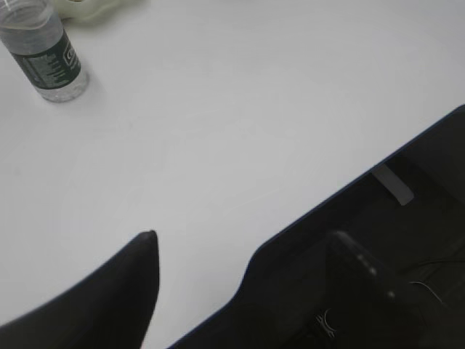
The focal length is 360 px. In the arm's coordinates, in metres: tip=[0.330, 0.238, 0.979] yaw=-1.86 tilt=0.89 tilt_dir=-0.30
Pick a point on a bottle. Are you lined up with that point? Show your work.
Bottle: at (33, 34)
Where the gripper would land if lowered straight down: (230, 324)
Offset right in the image ≈ -0.193 m
Offset up in the image ≈ 0.241 m
Image right, in the arm's axes = (cos(yaw), sin(yaw)) = (cos(-1.86), sin(-1.86)) = (-0.285, -0.958)
Image up, in the arm's axes = (-sin(yaw), cos(yaw)) = (0.958, -0.285)
Move = offset right * image right + offset up * image up = -0.193 * (-0.285, -0.958) + 0.241 * (0.958, -0.285) = (0.286, 0.116) m
Target = tip + move = (0.330, 0.238) + (0.286, 0.116) = (0.616, 0.354) m
Distance to move = sqrt(0.286^2 + 0.116^2) = 0.309 m
Lined up (within 0.02 m)? 0.309 >= 0.02, so no
